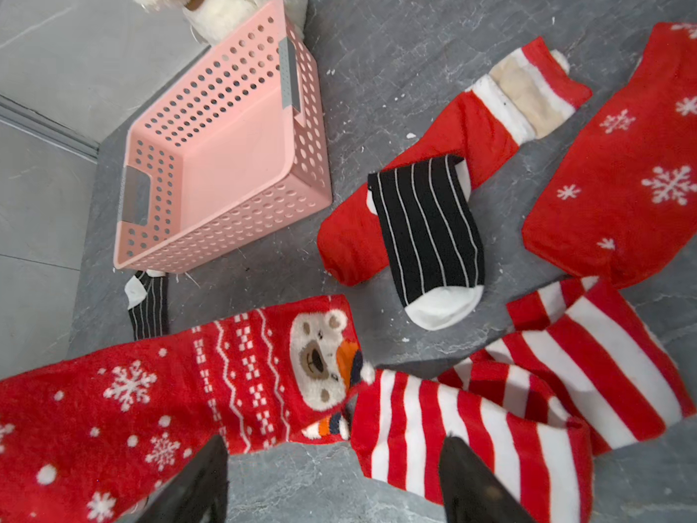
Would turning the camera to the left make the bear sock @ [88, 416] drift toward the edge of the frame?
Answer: No
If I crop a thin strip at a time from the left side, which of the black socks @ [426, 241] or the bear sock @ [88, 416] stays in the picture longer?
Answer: The black socks
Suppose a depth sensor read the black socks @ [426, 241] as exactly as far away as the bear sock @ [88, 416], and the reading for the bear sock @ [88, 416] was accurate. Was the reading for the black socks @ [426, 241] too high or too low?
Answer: Too low
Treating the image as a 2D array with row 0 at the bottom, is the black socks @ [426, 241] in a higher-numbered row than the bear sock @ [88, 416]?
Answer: Yes
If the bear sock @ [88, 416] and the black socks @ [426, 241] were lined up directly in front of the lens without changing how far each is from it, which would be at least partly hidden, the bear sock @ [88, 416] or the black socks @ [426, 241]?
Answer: The black socks
